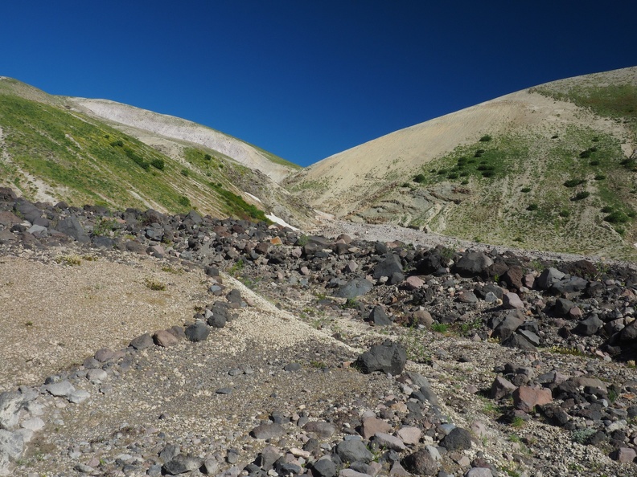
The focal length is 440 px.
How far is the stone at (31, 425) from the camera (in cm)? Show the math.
Opposite edges: (21, 427), (42, 420)
Real size ≈ 35.4 cm
Size in pixels = √((42 - 21)² + (427 - 420)²) = 22 px
Depth = focal length · real size / size in pixels = 440 · 35.4 / 22 = 708.0 cm
